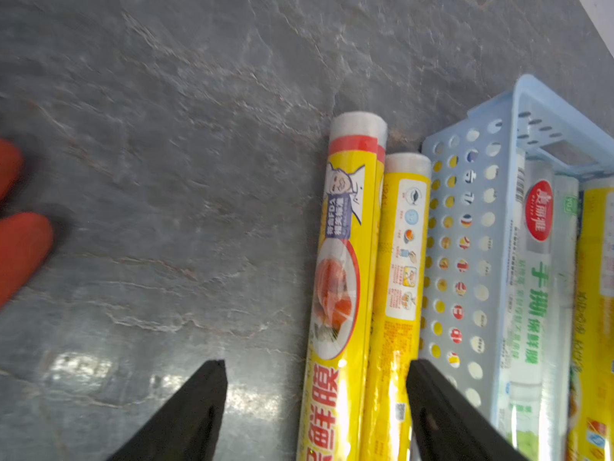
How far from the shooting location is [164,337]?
0.150 m

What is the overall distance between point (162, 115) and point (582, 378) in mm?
392

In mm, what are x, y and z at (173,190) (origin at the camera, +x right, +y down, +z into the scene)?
(-78, -22, 152)

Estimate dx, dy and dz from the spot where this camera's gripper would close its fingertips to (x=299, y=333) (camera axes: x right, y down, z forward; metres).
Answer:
(-0.007, 0.019, 0.088)

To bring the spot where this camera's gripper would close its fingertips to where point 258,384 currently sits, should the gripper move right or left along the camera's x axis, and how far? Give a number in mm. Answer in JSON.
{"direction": "left", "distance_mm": 33}

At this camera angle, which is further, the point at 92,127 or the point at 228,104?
the point at 228,104

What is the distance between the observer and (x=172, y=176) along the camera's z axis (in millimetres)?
152

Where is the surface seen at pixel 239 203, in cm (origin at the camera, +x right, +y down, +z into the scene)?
(-4.3, -1.7, 16.8)

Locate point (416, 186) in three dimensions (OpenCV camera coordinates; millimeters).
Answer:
(77, -29, 179)

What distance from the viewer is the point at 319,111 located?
0.192 m

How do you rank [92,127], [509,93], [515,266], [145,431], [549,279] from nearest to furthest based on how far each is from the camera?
[145,431]
[92,127]
[509,93]
[515,266]
[549,279]

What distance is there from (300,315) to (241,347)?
44 mm

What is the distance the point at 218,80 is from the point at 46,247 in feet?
0.406

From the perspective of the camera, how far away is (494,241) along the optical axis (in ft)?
0.517

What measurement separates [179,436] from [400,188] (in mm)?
168

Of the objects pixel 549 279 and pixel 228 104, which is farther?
pixel 549 279

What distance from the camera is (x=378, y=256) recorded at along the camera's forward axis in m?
0.183

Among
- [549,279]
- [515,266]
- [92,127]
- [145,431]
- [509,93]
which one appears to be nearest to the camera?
[145,431]

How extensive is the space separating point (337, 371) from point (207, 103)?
17.1 cm

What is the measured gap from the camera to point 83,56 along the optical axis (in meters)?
0.136

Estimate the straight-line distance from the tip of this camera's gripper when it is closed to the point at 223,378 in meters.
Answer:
0.038

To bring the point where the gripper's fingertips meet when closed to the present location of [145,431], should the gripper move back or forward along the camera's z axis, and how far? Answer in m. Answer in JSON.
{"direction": "back", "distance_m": 0.030}

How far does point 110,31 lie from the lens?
14.1 centimetres

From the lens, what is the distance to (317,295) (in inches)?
6.43

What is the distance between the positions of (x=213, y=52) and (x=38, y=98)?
92 mm

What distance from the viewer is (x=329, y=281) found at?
158 millimetres

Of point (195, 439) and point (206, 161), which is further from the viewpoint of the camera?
point (206, 161)
